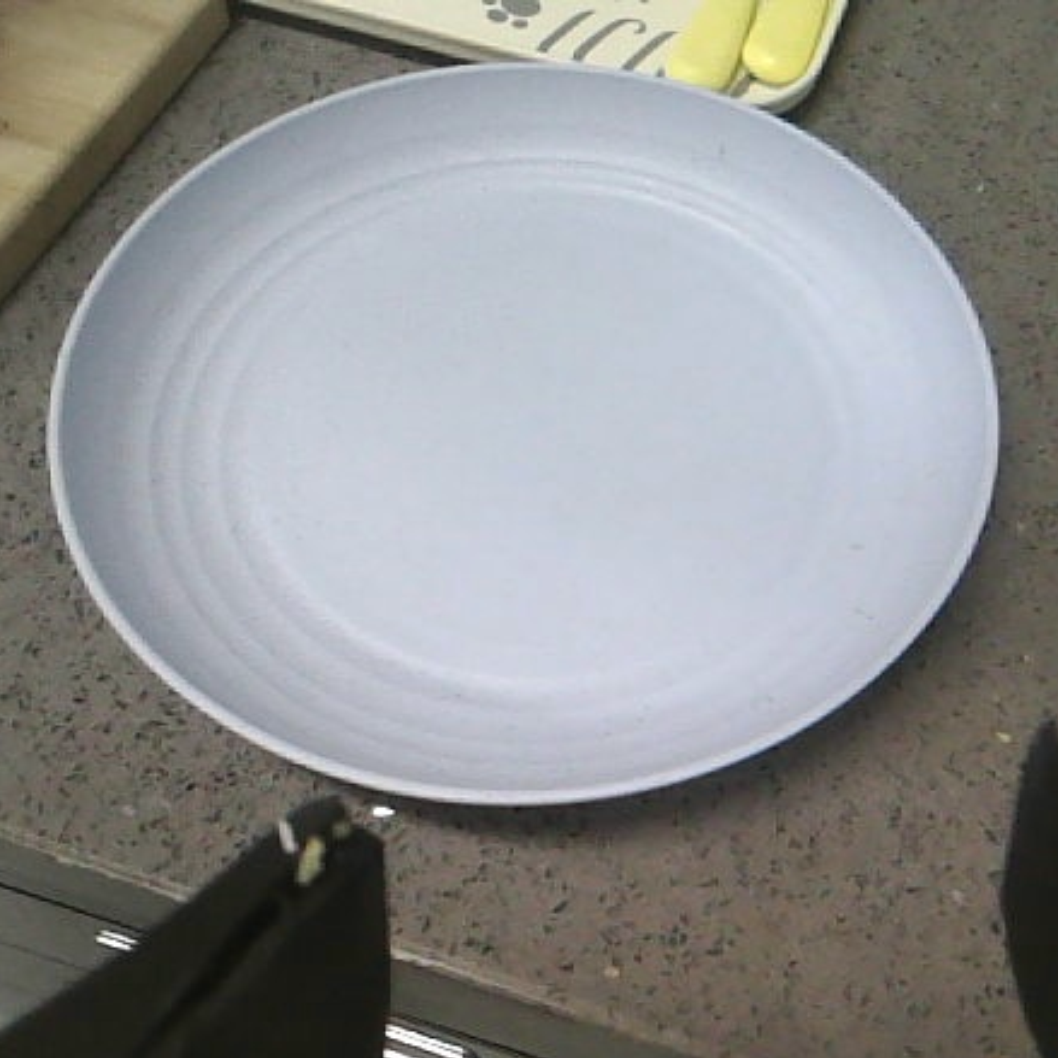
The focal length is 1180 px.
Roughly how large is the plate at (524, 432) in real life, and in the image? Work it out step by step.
Physical span ≈ 22.5 cm
Edges: (49, 435), (996, 435)
Span in pixels = 996 − 49 = 947 px
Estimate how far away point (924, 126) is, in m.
0.395
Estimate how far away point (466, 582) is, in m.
0.294
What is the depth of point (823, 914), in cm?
25.6
